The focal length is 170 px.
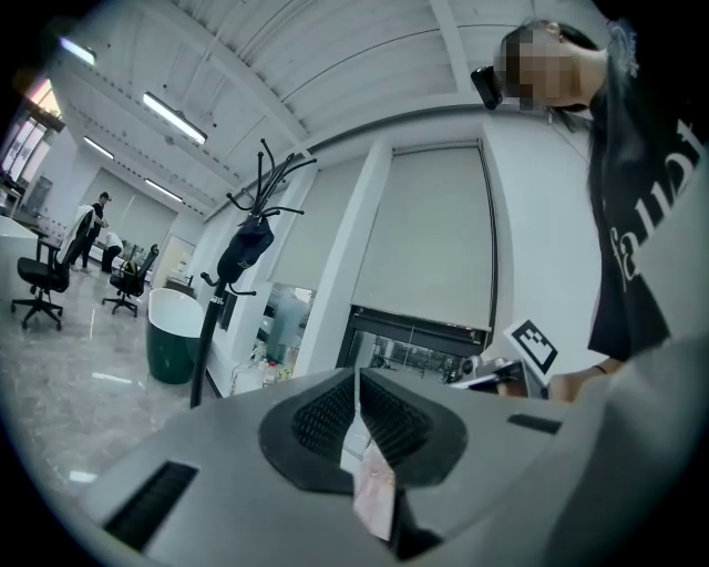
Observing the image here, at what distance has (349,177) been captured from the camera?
1395mm

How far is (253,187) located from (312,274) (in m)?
2.617

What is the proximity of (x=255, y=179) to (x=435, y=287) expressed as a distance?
3056 millimetres

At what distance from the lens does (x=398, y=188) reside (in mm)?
1150

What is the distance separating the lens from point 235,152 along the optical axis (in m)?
1.897

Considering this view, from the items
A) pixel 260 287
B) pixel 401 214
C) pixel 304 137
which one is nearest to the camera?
pixel 401 214

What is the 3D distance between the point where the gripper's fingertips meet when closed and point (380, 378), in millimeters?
27

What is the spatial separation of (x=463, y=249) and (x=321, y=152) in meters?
1.818

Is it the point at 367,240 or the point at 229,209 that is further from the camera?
the point at 229,209

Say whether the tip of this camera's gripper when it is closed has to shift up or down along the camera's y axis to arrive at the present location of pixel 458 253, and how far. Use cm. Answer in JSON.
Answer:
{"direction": "up", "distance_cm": 22.3}

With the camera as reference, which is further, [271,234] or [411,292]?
[411,292]

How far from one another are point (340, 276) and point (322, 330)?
303 millimetres

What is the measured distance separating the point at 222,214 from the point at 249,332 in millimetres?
3551

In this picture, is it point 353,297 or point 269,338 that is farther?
point 269,338

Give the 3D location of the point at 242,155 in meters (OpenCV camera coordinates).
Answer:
(-1.818, -2.053, 1.960)

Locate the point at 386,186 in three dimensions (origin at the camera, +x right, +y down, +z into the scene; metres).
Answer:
(0.236, -0.782, 1.214)

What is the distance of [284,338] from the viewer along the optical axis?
1.620m

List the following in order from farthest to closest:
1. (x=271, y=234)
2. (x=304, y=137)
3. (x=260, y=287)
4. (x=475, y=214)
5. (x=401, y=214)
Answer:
(x=304, y=137) → (x=260, y=287) → (x=401, y=214) → (x=475, y=214) → (x=271, y=234)

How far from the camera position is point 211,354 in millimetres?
1335

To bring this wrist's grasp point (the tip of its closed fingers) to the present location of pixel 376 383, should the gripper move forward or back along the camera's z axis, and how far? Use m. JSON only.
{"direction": "back", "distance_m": 0.029}

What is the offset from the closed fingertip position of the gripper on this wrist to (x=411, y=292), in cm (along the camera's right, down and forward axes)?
(28.6, -0.8, 75.9)

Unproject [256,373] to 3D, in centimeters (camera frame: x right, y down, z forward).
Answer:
(-77.0, 69.0, 108.9)

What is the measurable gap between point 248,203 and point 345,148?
2193 mm

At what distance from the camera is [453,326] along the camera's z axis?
0.742 metres

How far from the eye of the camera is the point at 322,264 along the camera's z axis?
114.3 cm

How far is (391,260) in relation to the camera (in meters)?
0.983

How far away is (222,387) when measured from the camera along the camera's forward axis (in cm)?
107.0
